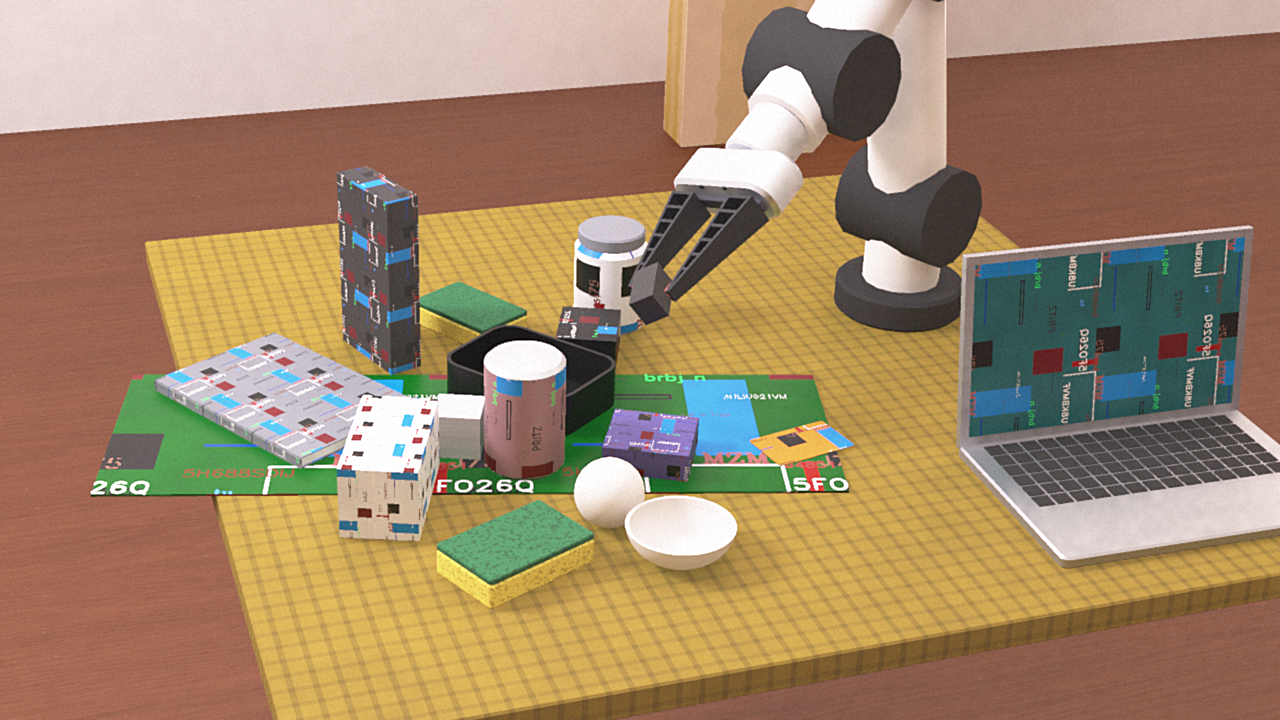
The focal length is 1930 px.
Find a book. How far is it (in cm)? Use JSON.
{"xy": [276, 397], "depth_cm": 186.6}
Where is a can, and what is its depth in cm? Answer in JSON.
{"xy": [524, 410], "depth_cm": 172.7}
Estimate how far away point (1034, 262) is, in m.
1.796
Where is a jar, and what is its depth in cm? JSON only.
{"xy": [608, 265], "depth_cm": 199.5}
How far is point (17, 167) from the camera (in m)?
4.173
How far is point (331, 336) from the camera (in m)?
2.018
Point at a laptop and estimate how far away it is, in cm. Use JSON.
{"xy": [1116, 395], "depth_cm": 186.6}
